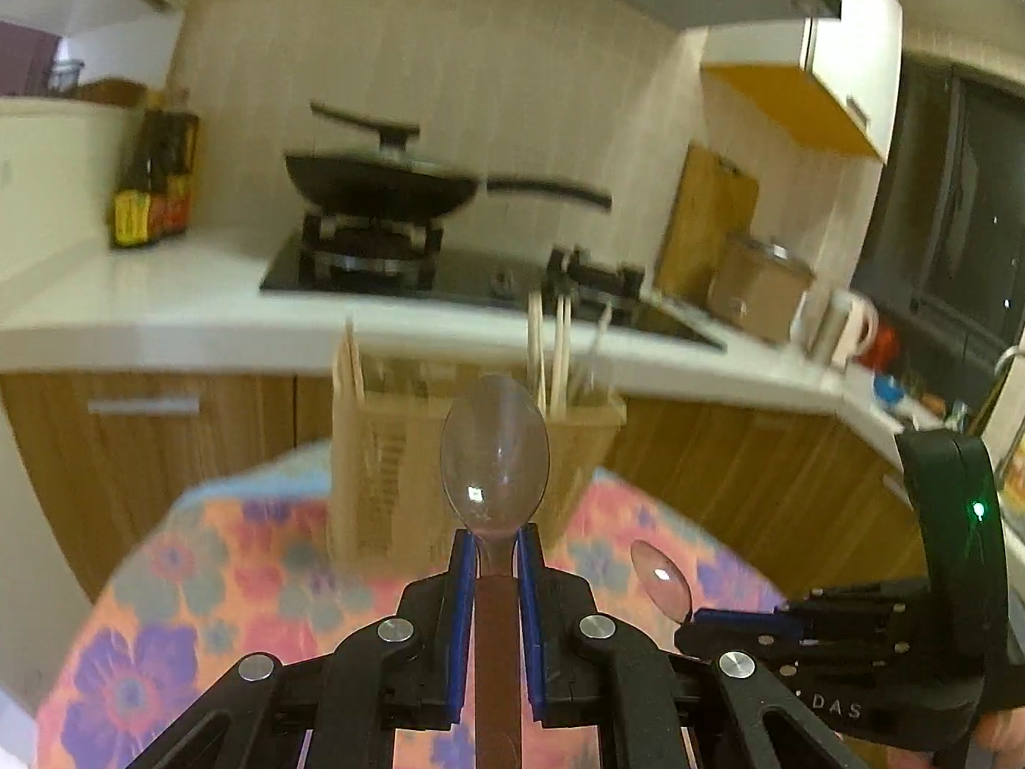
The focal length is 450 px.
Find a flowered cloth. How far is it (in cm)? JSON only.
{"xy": [235, 575], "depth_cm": 26.5}
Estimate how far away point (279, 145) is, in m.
0.709
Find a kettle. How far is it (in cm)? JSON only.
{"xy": [847, 333], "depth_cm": 94.4}
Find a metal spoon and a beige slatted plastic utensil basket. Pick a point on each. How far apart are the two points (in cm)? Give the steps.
Metal spoon: at (496, 432), depth: about 13.7 cm
Beige slatted plastic utensil basket: at (394, 522), depth: about 28.7 cm
Gap across the image: about 9.0 cm
Depth gap = 28.7 - 13.7 = 15.0 cm
Straight-line distance = sqrt(gap across the image^2 + depth gap^2) = sqrt(9.0^2 + 15.0^2) = 17.5 cm
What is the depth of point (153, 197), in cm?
49.0
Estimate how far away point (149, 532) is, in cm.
44.8
